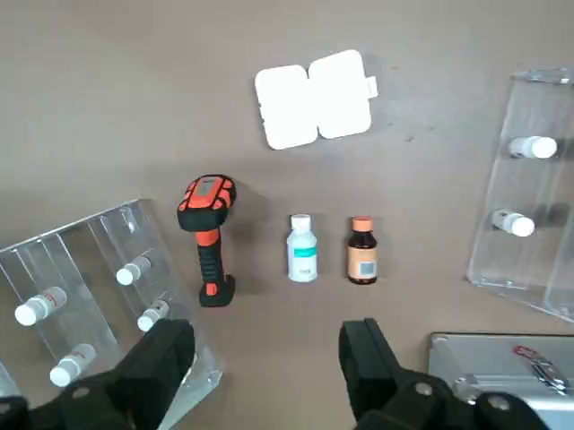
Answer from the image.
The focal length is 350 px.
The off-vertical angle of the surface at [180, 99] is 90 deg.
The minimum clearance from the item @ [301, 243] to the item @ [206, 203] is 8.2 cm.
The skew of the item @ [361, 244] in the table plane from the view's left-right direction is 88 deg.
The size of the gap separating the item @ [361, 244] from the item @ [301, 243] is 4.8 cm.
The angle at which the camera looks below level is 76 deg.
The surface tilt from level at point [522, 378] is 89 deg.
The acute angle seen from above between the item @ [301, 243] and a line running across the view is 89 deg.
